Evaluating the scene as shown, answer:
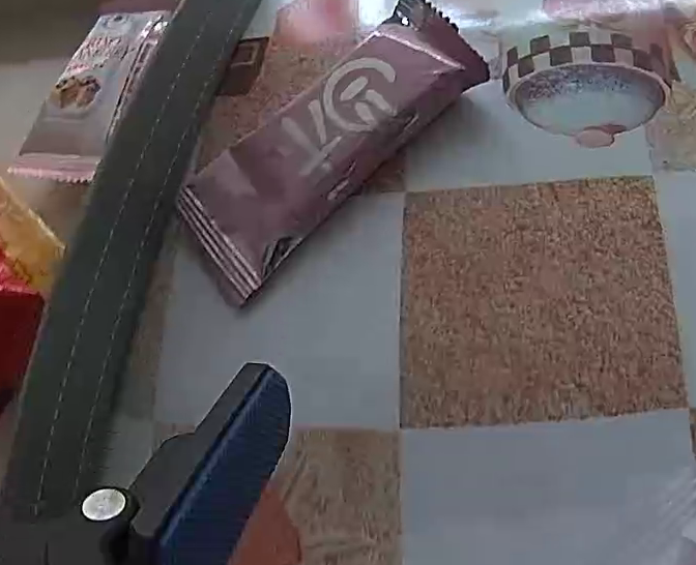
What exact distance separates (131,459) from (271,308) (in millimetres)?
56

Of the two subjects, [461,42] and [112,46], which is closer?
[461,42]

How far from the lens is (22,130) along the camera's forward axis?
0.22 metres

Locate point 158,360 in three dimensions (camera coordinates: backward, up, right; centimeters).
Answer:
(-16.5, -2.1, -5.1)

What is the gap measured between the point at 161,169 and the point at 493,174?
9.1 cm

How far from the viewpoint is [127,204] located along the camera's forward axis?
159 millimetres

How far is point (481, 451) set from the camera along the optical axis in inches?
5.31

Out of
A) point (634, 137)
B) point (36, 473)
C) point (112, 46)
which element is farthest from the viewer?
point (112, 46)

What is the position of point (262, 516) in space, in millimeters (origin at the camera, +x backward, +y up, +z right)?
(-143, -55, -22)

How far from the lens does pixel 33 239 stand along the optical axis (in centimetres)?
16.8

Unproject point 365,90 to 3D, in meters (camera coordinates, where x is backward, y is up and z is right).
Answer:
(-0.163, 0.050, 0.003)

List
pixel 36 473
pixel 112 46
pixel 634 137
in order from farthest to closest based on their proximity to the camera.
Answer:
pixel 112 46 → pixel 634 137 → pixel 36 473

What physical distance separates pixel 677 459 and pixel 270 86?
0.15 m

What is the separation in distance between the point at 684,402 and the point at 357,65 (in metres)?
0.12

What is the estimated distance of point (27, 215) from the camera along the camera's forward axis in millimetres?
172

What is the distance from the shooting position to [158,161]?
17.0 cm

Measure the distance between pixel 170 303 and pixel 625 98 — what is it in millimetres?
137

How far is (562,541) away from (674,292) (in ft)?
0.21

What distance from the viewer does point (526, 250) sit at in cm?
14.9

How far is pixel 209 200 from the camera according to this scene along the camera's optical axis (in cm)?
17.2

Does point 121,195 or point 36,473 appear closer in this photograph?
point 36,473

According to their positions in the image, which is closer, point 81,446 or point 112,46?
point 81,446

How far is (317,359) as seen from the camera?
154 mm
